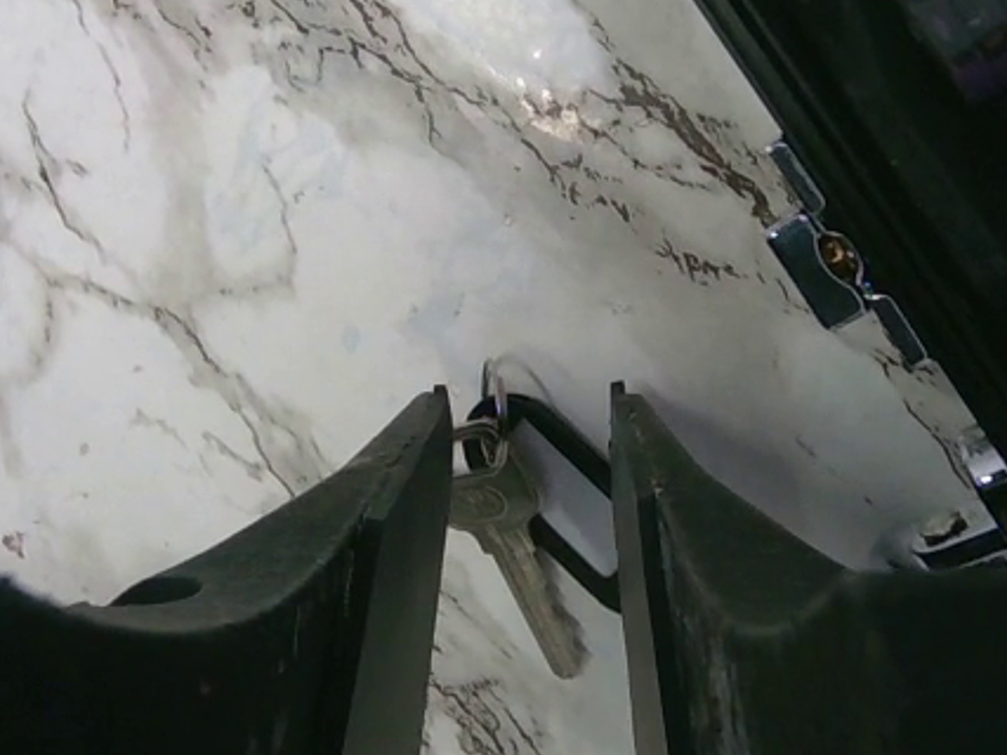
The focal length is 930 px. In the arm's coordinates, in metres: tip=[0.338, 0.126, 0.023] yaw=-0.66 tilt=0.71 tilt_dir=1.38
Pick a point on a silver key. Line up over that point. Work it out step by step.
Silver key: at (496, 503)
Where the gripper would land: (549, 395)
Error right in the picture: about -0.009 m
Error up in the picture: about -0.020 m
Picture right, in the arm's axes = (cos(yaw), sin(yaw)) = (cos(-0.66), sin(-0.66)) = (0.790, -0.613)
Picture up, in the arm's axes = (-sin(yaw), cos(yaw)) = (0.613, 0.790)
Move = error right * picture right + error up * picture up = -0.009 * (0.790, -0.613) + (-0.020) * (0.613, 0.790) = (-0.019, -0.010) m
New position = tip + move = (0.338, 0.126) + (-0.019, -0.010) = (0.319, 0.116) m
Distance to move = sqrt((-0.019)^2 + (-0.010)^2) = 0.021 m
Lined up before the move (within 0.02 m)? 0.021 >= 0.02, so no
